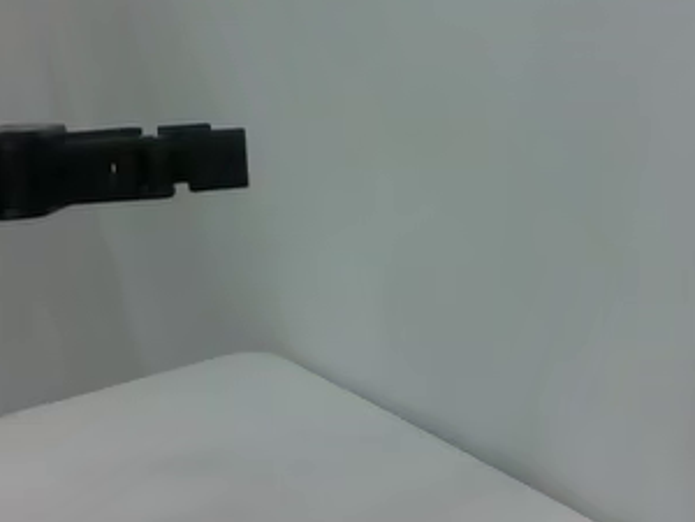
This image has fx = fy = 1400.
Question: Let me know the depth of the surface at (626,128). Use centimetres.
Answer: It's roughly 55.8 cm from the lens.

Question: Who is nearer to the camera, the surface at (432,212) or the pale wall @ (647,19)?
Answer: The pale wall @ (647,19) is nearer the lens.

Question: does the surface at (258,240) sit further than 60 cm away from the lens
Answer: Yes

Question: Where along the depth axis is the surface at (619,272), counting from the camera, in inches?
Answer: Maybe 23.1 in.

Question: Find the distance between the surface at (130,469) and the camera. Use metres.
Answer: Maybe 0.717 m.

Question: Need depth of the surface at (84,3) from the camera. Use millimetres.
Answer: The camera is 907 mm from the surface at (84,3).

